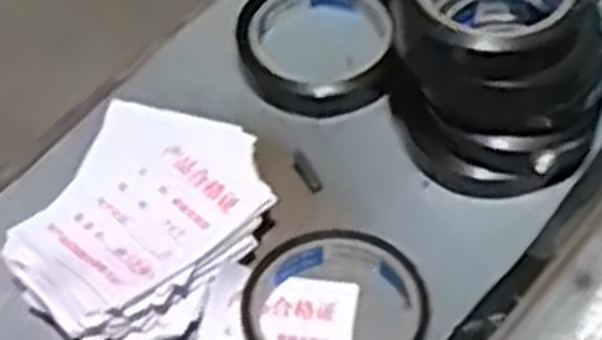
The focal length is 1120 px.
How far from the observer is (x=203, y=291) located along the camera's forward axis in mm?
572

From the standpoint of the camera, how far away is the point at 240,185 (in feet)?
1.955

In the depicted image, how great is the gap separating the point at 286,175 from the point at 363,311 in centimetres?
9.6

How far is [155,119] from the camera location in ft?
2.060

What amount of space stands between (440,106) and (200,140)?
13.2 centimetres

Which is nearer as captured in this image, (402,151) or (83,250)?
(83,250)

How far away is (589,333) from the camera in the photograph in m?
0.476

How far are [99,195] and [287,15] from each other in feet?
0.576

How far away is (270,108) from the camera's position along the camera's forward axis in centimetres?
65.3

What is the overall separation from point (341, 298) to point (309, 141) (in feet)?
0.340

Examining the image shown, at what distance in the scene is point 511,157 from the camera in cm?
62.1

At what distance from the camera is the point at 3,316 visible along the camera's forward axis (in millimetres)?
581

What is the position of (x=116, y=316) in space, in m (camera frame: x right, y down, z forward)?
(-0.090, 0.071, 0.544)

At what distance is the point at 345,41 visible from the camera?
685mm

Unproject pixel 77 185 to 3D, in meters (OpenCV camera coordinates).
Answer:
(-0.118, 0.008, 0.597)

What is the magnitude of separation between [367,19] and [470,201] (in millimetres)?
145

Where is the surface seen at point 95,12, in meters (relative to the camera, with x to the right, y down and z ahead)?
(-0.361, -0.275, 1.993)

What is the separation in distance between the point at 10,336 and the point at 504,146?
28.4cm

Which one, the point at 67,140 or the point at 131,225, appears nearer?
the point at 131,225

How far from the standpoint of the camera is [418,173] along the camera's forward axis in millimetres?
627

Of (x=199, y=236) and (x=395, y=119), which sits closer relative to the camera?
(x=199, y=236)
